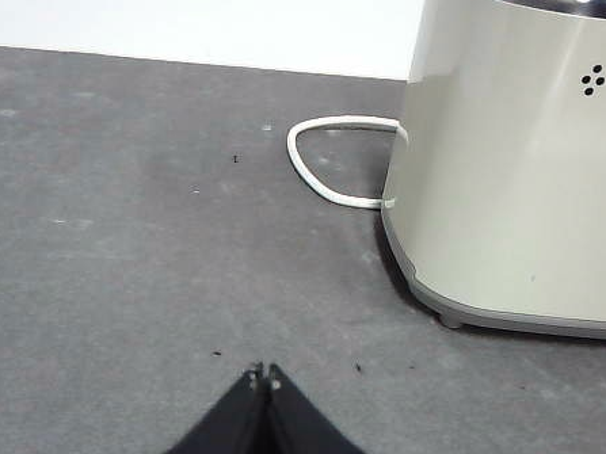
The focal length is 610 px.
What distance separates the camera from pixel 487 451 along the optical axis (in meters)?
0.282

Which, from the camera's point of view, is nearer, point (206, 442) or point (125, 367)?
point (206, 442)

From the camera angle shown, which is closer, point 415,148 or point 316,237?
point 415,148

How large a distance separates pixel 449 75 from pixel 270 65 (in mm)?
497

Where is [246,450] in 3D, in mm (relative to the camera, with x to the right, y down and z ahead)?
(-9, 35, 95)

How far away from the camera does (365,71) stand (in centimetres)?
79.9

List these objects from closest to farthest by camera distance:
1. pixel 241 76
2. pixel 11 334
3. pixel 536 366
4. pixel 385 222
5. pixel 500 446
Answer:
pixel 500 446, pixel 11 334, pixel 536 366, pixel 385 222, pixel 241 76

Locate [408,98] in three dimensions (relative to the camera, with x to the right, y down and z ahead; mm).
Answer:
(64, -78, 383)

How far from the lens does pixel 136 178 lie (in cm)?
48.1

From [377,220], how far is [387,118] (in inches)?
9.24

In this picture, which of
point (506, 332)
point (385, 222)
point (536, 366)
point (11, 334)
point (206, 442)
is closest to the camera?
point (206, 442)

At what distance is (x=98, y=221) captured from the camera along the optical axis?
418mm

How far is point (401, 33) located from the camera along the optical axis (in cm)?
77.8

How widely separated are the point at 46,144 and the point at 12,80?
6.93 inches

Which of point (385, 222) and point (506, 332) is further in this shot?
point (385, 222)

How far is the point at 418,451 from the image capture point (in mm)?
277

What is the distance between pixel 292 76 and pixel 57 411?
1.883 feet

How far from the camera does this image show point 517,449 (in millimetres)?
286

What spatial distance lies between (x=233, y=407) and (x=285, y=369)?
0.211 metres

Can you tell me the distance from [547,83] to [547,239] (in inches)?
3.08

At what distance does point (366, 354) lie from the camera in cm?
33.0

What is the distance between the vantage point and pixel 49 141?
20.54 inches

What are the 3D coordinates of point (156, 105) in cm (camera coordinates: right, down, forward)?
(-14.9, -12.4, 62.7)
